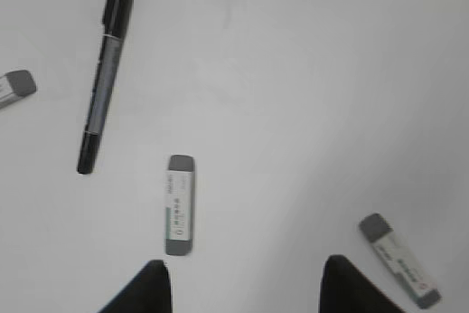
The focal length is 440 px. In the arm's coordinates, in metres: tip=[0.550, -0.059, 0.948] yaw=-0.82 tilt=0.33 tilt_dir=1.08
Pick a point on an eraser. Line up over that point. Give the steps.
Eraser: pixel (15, 85)
Spot straight below the gripper: (270, 211)
Gap right in the picture: about -0.161 m
Gap up in the picture: about 0.079 m
Picture right, in the arm's axes = (cos(yaw), sin(yaw)) = (cos(-0.82), sin(-0.82)) = (0.682, -0.731)
Picture up, in the arm's axes = (-sin(yaw), cos(yaw)) = (0.731, 0.682)
Move = gap right * picture right + gap up * picture up = -0.161 * (0.682, -0.731) + 0.079 * (0.731, 0.682) = (-0.052, 0.172) m
New position = tip + move = (0.550, -0.059) + (-0.052, 0.172) = (0.498, 0.113) m
Length of the move = sqrt((-0.052)^2 + 0.172^2) = 0.180 m
Lined up to begin with (within 0.02 m)? 0.180 >= 0.02, so no
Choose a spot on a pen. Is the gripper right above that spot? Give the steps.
Pen: pixel (117, 15)
Spot straight below the gripper: (270, 211)
Gap right in the picture: about -0.095 m
Gap up in the picture: about 0.121 m
Picture right, in the arm's axes = (cos(yaw), sin(yaw)) = (cos(-0.82), sin(-0.82)) = (0.682, -0.731)
Picture up, in the arm's axes = (-sin(yaw), cos(yaw)) = (0.731, 0.682)
Move = gap right * picture right + gap up * picture up = -0.095 * (0.682, -0.731) + 0.121 * (0.731, 0.682) = (0.024, 0.152) m
New position = tip + move = (0.550, -0.059) + (0.024, 0.152) = (0.574, 0.093) m
Length of the move = sqrt(0.024^2 + 0.152^2) = 0.154 m
Lined up (within 0.02 m)? 0.154 >= 0.02, so no
